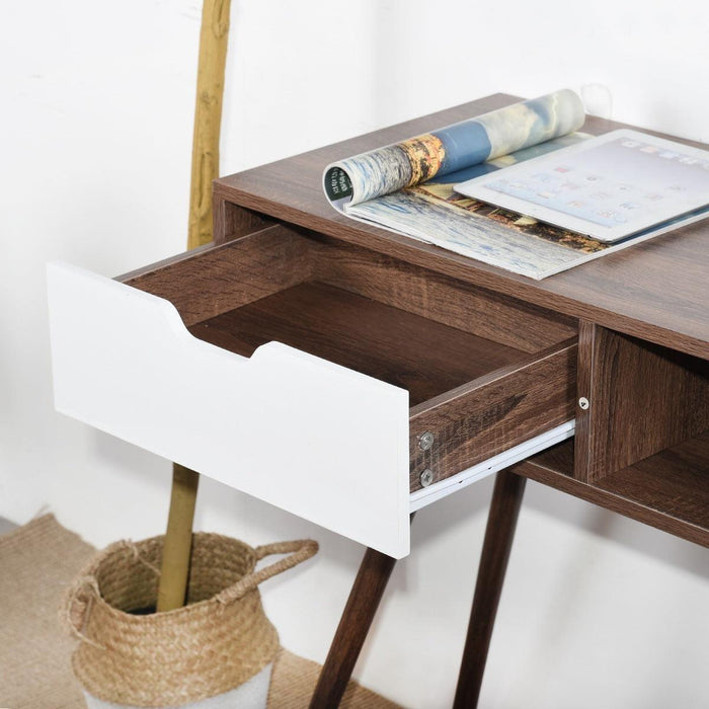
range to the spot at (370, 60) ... 2.24 m
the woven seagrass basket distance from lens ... 2.28 m
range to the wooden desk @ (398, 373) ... 1.74 m
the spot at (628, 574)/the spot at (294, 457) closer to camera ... the spot at (294, 457)
